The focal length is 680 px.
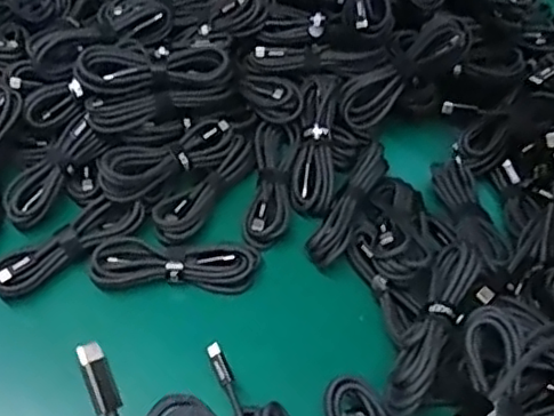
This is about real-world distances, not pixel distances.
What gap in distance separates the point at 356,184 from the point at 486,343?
0.518 feet

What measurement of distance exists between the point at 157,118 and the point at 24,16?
18.5cm

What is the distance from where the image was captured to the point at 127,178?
47.9 centimetres

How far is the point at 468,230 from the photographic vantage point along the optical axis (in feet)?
1.54

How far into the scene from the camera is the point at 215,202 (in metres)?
0.51

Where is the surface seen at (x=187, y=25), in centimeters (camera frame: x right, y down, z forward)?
(-7.4, -15.1, 56.1)

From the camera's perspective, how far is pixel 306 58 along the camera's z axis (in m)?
0.55

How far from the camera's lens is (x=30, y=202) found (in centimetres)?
49.4

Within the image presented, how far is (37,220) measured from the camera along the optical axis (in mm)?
492

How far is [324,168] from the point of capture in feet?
1.66

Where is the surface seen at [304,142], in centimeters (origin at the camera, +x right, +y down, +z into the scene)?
(2.1, -5.0, 51.8)

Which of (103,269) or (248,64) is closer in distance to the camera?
(103,269)

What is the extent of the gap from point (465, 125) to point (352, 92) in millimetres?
91

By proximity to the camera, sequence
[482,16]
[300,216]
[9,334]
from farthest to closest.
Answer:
[482,16] → [300,216] → [9,334]

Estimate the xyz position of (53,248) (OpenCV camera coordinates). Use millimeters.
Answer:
(-155, 28, 465)

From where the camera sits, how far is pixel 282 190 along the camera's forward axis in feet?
1.66

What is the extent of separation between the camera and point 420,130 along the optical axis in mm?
544

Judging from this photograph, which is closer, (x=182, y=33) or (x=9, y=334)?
(x=9, y=334)

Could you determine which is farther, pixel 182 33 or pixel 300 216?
pixel 182 33

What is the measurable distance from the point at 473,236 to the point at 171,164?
0.714ft

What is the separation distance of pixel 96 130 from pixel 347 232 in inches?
7.99

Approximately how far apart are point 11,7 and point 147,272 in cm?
31.1

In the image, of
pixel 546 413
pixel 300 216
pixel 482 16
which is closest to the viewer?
pixel 546 413
